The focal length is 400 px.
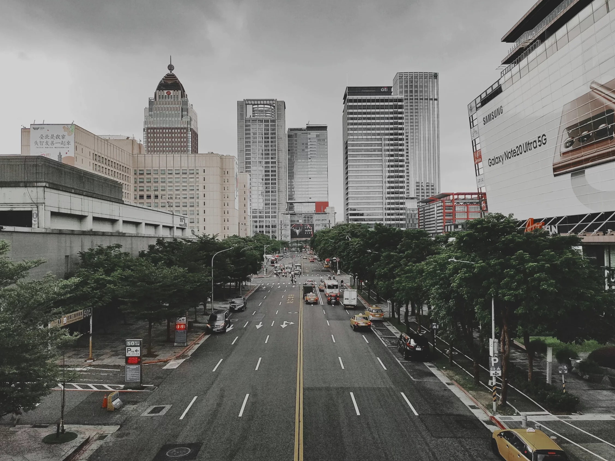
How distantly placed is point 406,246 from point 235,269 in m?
27.3

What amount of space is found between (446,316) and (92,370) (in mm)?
24082

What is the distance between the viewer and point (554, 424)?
62.6 feet

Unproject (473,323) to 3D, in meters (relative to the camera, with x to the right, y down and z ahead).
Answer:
(11.73, 6.53, 28.12)

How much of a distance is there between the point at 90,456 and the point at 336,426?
10.3 m

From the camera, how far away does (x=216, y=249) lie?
180ft

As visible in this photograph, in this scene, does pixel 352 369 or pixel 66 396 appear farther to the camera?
pixel 352 369

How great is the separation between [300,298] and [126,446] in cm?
4807

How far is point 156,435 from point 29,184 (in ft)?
103

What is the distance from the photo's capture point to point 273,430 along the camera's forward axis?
59.0ft

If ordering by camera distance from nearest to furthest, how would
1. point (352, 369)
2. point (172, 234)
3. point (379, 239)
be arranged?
point (352, 369) → point (379, 239) → point (172, 234)

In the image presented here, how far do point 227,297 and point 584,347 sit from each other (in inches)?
1983

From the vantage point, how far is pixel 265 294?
2756 inches

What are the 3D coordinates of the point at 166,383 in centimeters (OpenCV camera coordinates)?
(-875, 949, 2495)

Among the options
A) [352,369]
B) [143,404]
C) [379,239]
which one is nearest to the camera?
[143,404]

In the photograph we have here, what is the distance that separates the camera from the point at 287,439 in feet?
56.1

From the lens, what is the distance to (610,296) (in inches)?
808

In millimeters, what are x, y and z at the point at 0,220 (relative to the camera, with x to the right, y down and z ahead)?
(-31827, -1023, 41395)

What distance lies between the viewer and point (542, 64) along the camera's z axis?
6219 cm

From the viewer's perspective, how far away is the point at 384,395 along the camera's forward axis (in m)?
22.5

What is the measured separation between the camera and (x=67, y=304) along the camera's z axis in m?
32.1

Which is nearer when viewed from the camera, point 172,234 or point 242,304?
point 242,304

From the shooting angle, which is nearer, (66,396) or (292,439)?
(292,439)
